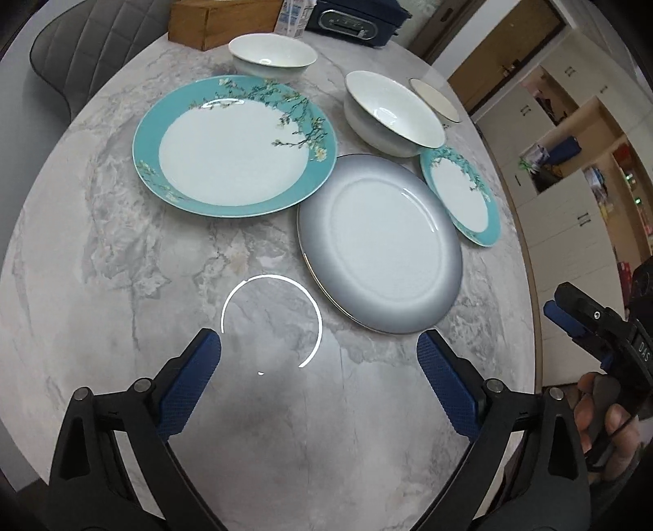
Operator: Distance of pixel (x=373, y=128) relative to pixel (x=500, y=336), in inches?
Robot: 14.1 in or so.
Operator: Distance of pixel (x=171, y=177) from the lens, in inches?
Robot: The camera is 8.6 in from pixel (x=171, y=177).
Operator: For this image, is the camera closer to pixel (x=500, y=336) or not, when compared with pixel (x=469, y=402)? Return a boolean.
Robot: false
Operator: Guess how far pixel (x=277, y=287) is from the lens. (Unit: inches)
Robot: It's about 8.7 in away.
Operator: Along the viewing direction, how far away is pixel (x=386, y=284), in inches?
Robot: Around 10.0 in.
